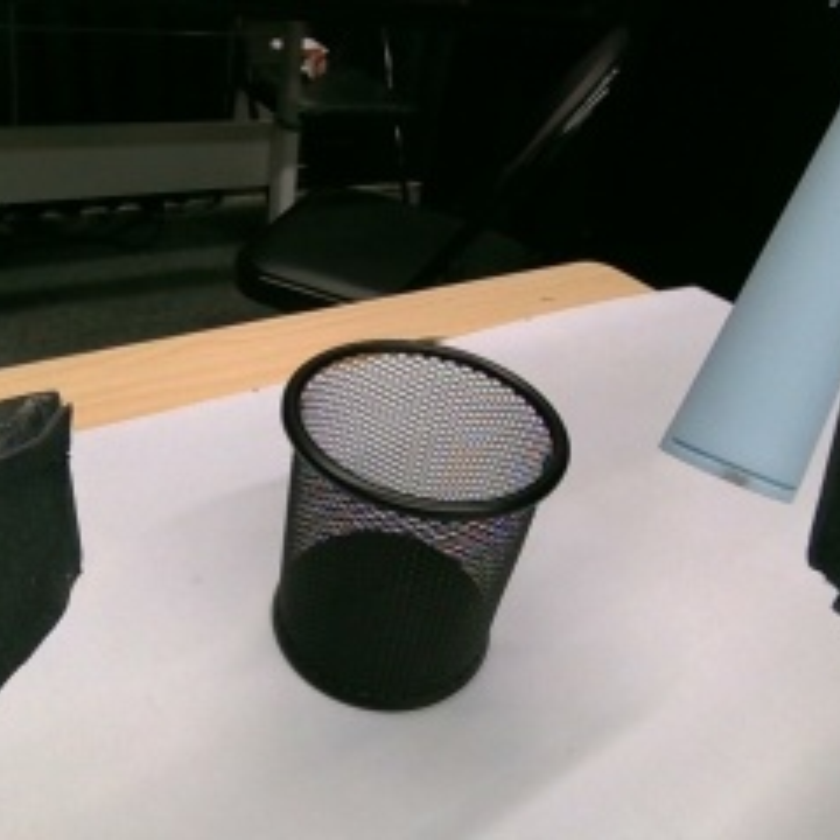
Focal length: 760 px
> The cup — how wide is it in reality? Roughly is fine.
7 cm.
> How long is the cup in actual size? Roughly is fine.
13 cm.
